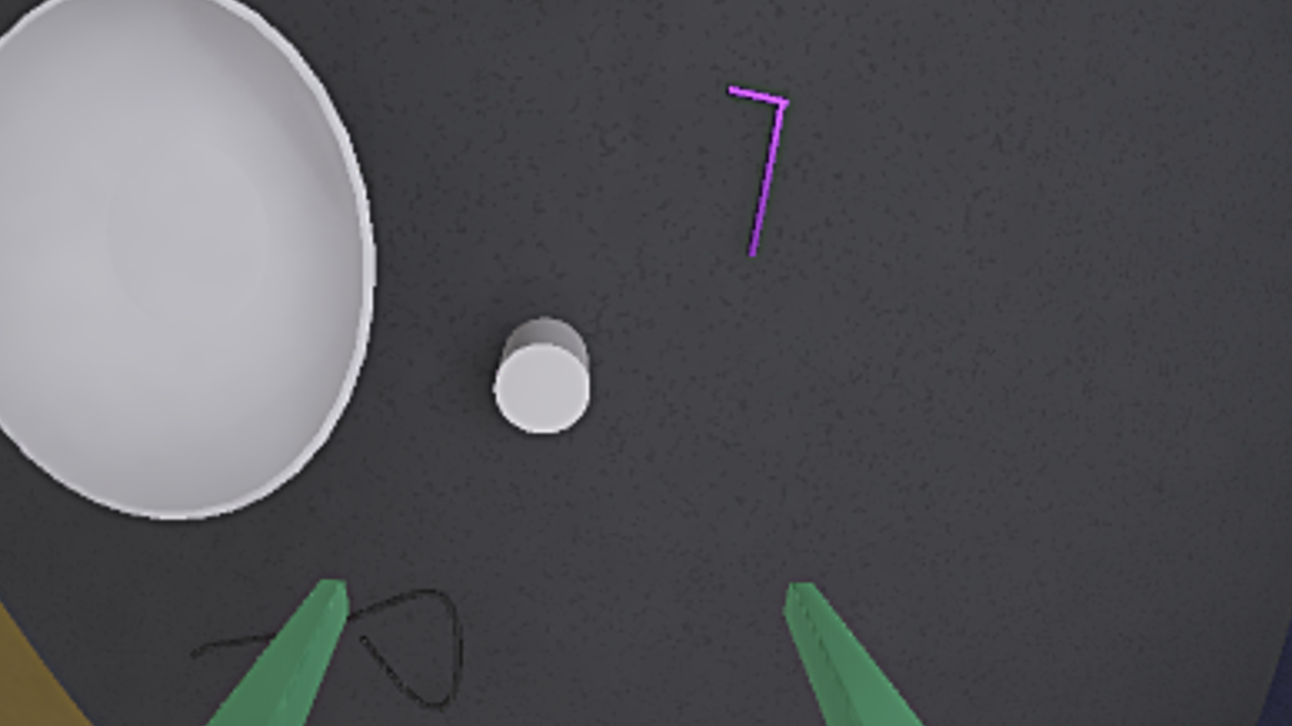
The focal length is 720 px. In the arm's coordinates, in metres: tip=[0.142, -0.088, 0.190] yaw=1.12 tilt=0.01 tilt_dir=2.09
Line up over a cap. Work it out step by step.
Cap: pixel (544, 377)
Where the gripper would land: (566, 399)
Error right in the picture ≈ -0.007 m
Error up in the picture ≈ 0.007 m
Picture right, in the arm's axes = (cos(yaw), sin(yaw)) = (cos(1.12), sin(1.12)) = (0.436, 0.900)
Picture up, in the arm's axes = (-sin(yaw), cos(yaw)) = (-0.900, 0.436)
Move = error right × picture right + error up × picture up = -0.007 × (0.436, 0.900) + 0.007 × (-0.900, 0.436) = (-0.009, -0.003) m
New position = tip + move = (0.142, -0.088) + (-0.009, -0.003) = (0.133, -0.091) m
Distance to move = √((-0.009)² + (-0.003)²) = 0.009 m
Already lined up (within 0.02 m)? 0.009 < 0.02, so yes
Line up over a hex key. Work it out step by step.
Hex key: pixel (770, 158)
Where the gripper would land: (566, 399)
Error right in the picture ≈ 0.069 m
Error up in the picture ≈ 0.076 m
Picture right, in the arm's axes = (cos(yaw), sin(yaw)) = (cos(1.12), sin(1.12)) = (0.436, 0.900)
Picture up, in the arm's axes = (-sin(yaw), cos(yaw)) = (-0.900, 0.436)
Move = error right × picture right + error up × picture up = 0.069 × (0.436, 0.900) + 0.076 × (-0.900, 0.436) = (-0.038, 0.095) m
New position = tip + move = (0.142, -0.088) + (-0.038, 0.095) = (0.104, 0.007) m
Distance to move = √((-0.038)² + 0.095²) = 0.102 m
Already lined up (within 0.02 m)? 0.102 ≥ 0.02, so no
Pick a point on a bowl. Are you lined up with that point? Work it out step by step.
Bowl: pixel (154, 248)
Where the gripper would land: (566, 399)
Error right in the picture ≈ -0.156 m
Error up in the picture ≈ 0.046 m
Picture right, in the arm's axes = (cos(yaw), sin(yaw)) = (cos(1.12), sin(1.12)) = (0.436, 0.900)
Picture up, in the arm's axes = (-sin(yaw), cos(yaw)) = (-0.900, 0.436)
Move = error right × picture right + error up × picture up = -0.156 × (0.436, 0.900) + 0.046 × (-0.900, 0.436) = (-0.109, -0.120) m
New position = tip + move = (0.142, -0.088) + (-0.109, -0.120) = (0.033, -0.208) m
Distance to move = √((-0.109)² + (-0.120)²) = 0.162 m
Lined up (within 0.02 m)? 0.162 ≥ 0.02, so no
